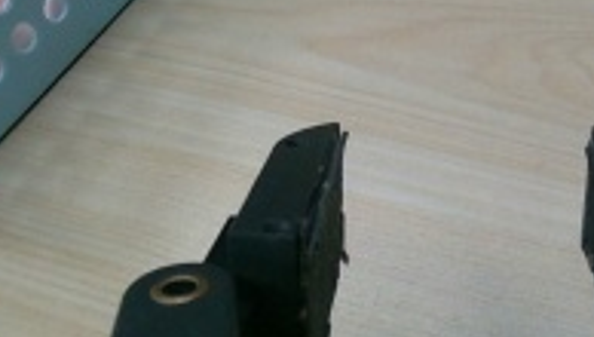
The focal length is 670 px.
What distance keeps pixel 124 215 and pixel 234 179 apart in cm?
3.2

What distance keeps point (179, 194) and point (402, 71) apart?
7.7cm

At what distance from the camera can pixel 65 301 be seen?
183mm

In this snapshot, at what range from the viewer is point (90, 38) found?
243 millimetres

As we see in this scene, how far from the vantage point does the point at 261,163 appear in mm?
197

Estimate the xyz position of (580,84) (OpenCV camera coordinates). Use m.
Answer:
(0.085, -0.025, 0.190)

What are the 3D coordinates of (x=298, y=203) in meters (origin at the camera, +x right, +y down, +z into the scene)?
(0.000, 0.004, 0.081)

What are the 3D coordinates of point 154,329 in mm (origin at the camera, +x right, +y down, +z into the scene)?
(-13, 15, 67)

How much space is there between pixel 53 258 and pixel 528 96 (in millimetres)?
141

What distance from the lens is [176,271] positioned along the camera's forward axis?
0.08 m

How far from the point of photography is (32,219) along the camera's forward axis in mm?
203

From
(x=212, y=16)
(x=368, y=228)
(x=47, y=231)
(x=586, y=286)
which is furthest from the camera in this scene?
(x=212, y=16)

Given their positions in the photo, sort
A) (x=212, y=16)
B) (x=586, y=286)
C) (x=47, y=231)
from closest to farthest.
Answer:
(x=586, y=286)
(x=47, y=231)
(x=212, y=16)

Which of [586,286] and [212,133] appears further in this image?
[212,133]

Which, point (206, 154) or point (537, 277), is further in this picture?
point (206, 154)

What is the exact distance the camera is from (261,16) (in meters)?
0.24

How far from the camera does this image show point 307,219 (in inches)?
3.06

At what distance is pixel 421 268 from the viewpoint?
0.541ft

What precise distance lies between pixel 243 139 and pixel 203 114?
0.72 inches

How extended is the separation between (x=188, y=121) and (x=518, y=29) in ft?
0.36

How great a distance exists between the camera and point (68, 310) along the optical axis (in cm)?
18.1

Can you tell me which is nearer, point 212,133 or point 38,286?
point 38,286

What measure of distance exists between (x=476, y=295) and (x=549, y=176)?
0.04 metres
